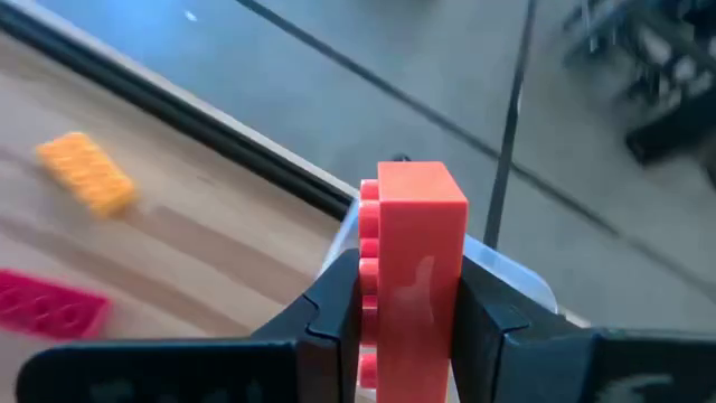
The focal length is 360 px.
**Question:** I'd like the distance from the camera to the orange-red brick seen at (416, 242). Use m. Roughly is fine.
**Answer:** 0.08

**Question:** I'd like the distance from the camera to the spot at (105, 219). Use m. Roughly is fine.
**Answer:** 0.28

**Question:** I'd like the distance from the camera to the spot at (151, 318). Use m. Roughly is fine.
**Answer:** 0.26

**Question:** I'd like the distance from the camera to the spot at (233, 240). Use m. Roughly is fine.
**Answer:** 0.31

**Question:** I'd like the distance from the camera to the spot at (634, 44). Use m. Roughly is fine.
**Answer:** 2.71

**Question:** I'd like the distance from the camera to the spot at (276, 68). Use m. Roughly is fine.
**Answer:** 1.55

